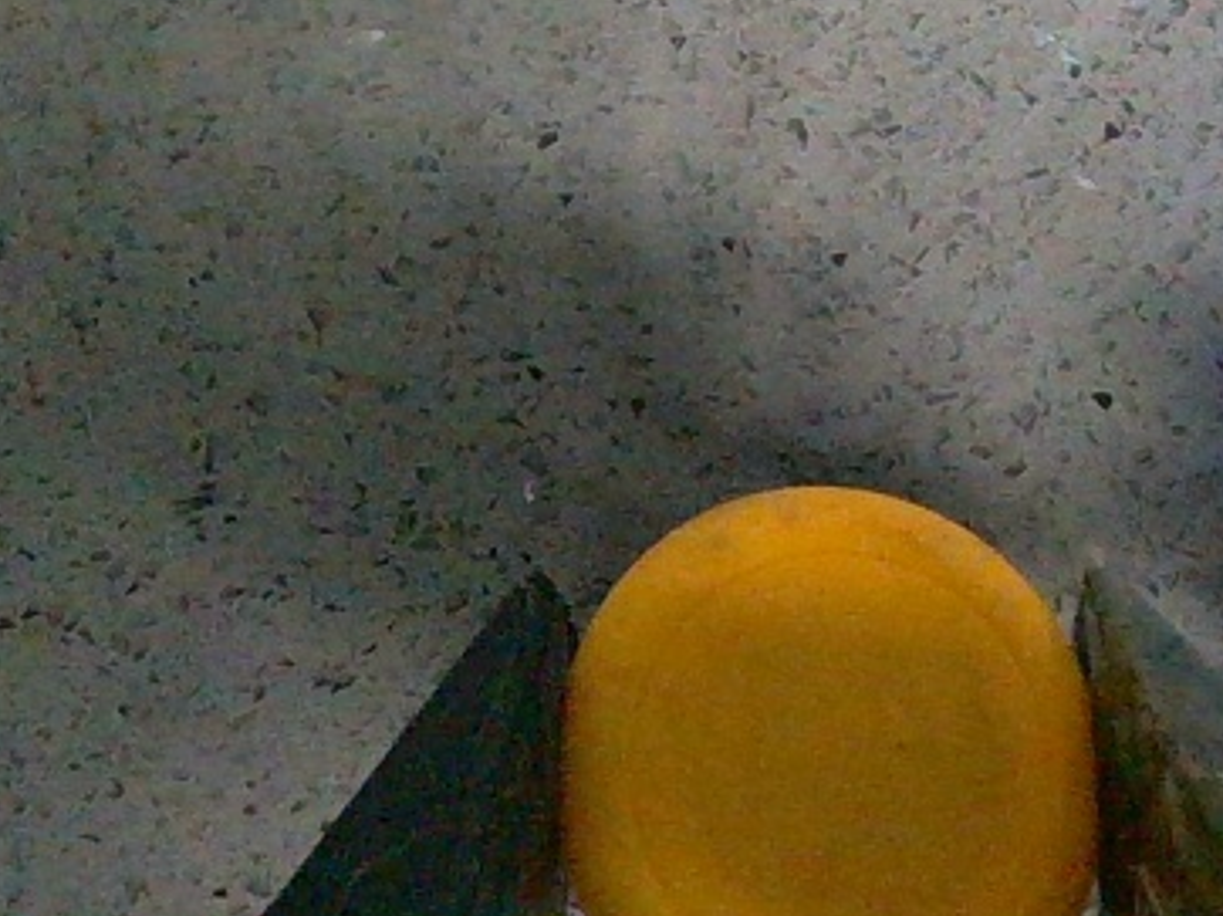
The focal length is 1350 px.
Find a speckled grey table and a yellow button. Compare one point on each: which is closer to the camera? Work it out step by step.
Speckled grey table: at (454, 15), depth ≈ 19.9 cm
Yellow button: at (829, 779), depth ≈ 8.6 cm
Comparison: 8.6 < 19.9
Answer: yellow button
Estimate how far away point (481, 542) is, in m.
0.173
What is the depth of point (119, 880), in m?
0.159
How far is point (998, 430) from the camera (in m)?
0.178
